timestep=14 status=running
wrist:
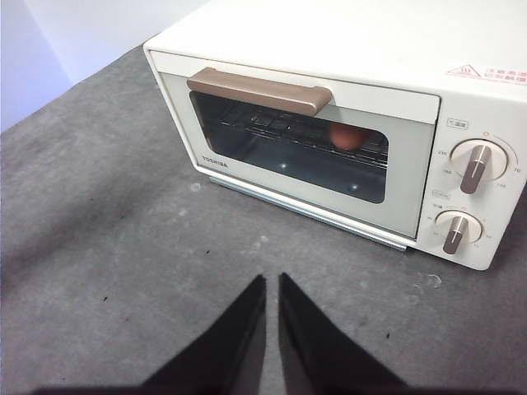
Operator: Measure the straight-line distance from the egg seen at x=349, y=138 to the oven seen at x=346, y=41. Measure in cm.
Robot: 8.1
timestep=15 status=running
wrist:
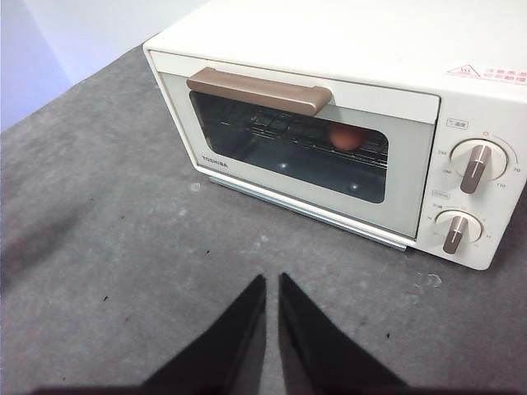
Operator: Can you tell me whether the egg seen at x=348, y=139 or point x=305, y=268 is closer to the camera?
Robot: egg seen at x=348, y=139
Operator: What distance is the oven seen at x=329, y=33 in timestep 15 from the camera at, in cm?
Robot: 32.9
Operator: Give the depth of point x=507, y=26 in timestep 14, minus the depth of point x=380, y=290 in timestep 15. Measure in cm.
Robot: -8.3
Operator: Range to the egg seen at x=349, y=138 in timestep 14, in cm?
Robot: 33.4
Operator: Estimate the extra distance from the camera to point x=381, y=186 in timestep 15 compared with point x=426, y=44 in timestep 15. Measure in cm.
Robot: 5.3
